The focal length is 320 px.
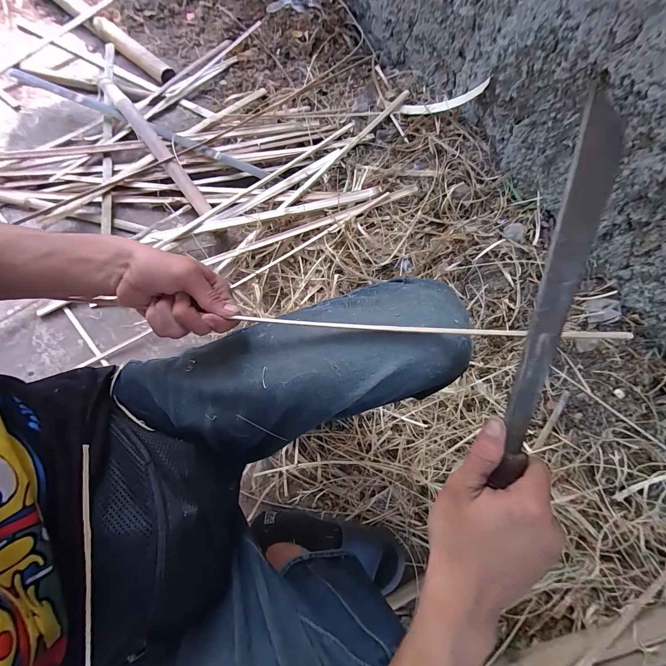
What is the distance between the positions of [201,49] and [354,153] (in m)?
0.778

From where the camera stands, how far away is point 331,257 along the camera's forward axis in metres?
0.851

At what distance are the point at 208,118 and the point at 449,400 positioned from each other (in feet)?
3.700

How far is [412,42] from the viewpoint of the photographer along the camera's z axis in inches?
39.90

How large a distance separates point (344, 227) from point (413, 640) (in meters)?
0.807

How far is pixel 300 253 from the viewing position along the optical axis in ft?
2.940

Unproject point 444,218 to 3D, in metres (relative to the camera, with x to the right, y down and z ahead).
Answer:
(0.307, -0.316, 0.888)

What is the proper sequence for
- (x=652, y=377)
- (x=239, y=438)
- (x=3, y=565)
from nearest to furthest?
(x=3, y=565) < (x=239, y=438) < (x=652, y=377)

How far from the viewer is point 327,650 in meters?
0.321

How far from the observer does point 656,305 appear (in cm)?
72.4

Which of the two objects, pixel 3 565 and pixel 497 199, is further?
pixel 497 199

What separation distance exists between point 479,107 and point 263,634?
1.186 metres

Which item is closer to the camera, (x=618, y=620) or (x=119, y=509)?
(x=119, y=509)

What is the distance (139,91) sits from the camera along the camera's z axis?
1.091m

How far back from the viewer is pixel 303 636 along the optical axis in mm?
325

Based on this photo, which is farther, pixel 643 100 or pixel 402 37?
pixel 402 37

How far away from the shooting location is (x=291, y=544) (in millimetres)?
570

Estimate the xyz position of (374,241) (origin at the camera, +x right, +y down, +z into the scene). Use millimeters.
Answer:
(111, -245, 857)

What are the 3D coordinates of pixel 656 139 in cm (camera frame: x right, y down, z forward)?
(60.8, -36.3, 60.4)

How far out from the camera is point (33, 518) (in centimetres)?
25.5

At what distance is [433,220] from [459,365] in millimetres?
677

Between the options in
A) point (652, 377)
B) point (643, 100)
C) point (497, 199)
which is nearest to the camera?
point (643, 100)

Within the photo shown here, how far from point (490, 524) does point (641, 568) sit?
725 millimetres
